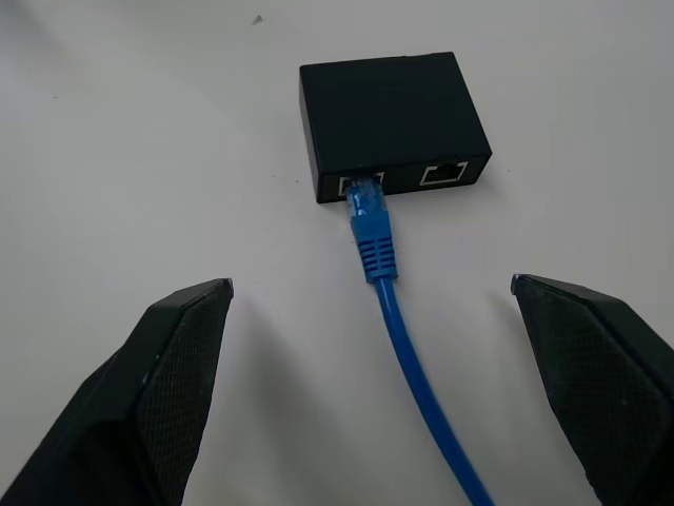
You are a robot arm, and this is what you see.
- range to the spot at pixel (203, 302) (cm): 8
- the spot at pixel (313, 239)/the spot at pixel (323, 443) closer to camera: spot at pixel (323, 443)
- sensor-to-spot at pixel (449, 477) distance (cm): 10
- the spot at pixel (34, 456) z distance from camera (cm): 5
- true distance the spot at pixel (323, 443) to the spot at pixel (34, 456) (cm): 7
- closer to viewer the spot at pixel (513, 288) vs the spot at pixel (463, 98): spot at pixel (513, 288)
